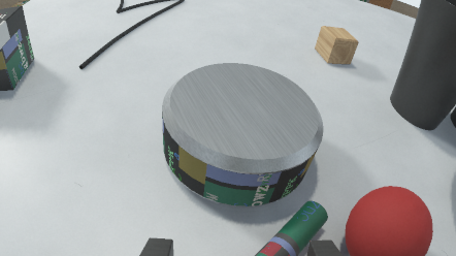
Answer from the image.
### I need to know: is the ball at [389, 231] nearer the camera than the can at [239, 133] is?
yes

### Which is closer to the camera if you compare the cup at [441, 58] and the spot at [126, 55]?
The cup at [441, 58] is in front.

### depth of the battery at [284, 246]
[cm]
12 centimetres or so.

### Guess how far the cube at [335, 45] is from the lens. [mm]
It's roughly 259 millimetres from the lens.

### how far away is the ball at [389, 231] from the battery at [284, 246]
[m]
About 0.04 metres apart.

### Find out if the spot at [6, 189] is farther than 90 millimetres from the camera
yes

